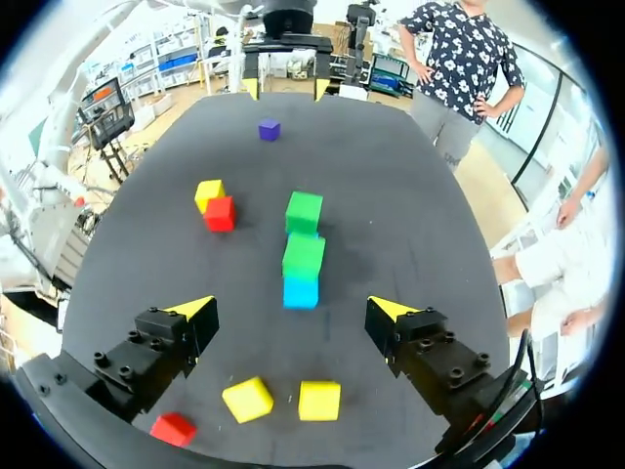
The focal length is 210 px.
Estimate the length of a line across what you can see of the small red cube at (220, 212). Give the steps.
True size ≈ 4.0 cm
Edges: (220, 197), (220, 231)
Size in pixels = 231 − 197 = 34 px
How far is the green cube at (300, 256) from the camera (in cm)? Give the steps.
True size ≈ 2.9 cm
Edges: (284, 254), (321, 260)
Size in pixels = √((321 − 284)² + (260 − 254)²) = 37 px
Distance = focal length × true size ÷ size in pixels = 210 × 2.9 ÷ 37 = 16.5 cm
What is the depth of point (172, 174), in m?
0.301
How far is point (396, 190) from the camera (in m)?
0.301
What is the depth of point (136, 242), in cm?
22.1
